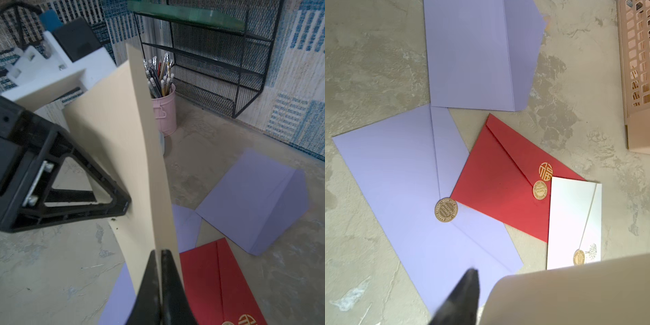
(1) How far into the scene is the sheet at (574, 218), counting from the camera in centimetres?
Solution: 33.6 cm
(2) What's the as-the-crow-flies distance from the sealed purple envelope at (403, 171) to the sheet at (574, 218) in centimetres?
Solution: 24.0 cm
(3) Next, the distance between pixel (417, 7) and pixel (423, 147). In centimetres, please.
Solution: 15.2 cm
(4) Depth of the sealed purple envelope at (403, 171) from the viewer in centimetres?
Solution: 25.8 cm
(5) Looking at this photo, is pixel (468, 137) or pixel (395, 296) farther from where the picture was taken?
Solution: pixel (468, 137)
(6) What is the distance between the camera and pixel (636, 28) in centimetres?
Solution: 39.0 cm
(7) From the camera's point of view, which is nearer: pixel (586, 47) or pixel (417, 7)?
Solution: pixel (417, 7)
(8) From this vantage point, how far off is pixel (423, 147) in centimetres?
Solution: 26.8 cm
